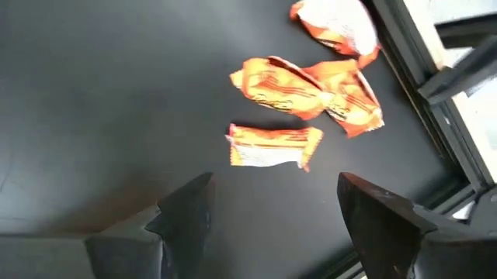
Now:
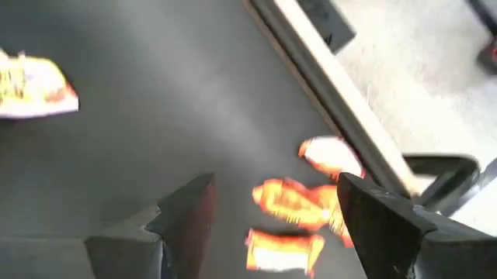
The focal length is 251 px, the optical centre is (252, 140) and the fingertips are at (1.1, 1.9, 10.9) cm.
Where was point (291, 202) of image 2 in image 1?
[281, 86]
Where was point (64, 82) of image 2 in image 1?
out of view
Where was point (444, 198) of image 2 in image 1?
[478, 71]
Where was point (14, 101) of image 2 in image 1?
out of view
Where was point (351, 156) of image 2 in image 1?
[364, 14]
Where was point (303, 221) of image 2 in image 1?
[296, 107]
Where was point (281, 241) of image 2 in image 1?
[269, 135]
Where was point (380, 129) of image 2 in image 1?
out of view
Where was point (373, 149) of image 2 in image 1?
[396, 2]
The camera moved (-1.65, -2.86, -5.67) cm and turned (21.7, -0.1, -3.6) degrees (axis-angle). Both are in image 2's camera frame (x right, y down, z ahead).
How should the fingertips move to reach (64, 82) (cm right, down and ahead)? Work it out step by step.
In image 1: out of view, so can't triangulate
Estimated depth ≈ 24.3 cm
Right of the camera ≈ -18.5 cm
Down from the camera ≈ -5.7 cm
From the fingertips = (right, down, depth) − fingertips = (-18.5, -5.7, 24.3) − (1.1, 1.9, 10.9) = (-19.6, -7.6, 13.4) cm
Between the fingers? no
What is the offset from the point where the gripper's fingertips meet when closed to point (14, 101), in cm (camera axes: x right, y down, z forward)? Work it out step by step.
In image 1: out of view, so can't triangulate
Estimated depth ≈ 22.9 cm
Right of the camera ≈ -22.0 cm
Down from the camera ≈ -3.6 cm
From the fingertips = (right, down, depth) − fingertips = (-22.0, -3.6, 22.9) − (1.1, 1.9, 10.9) = (-23.1, -5.5, 12.0) cm
Between the fingers? no
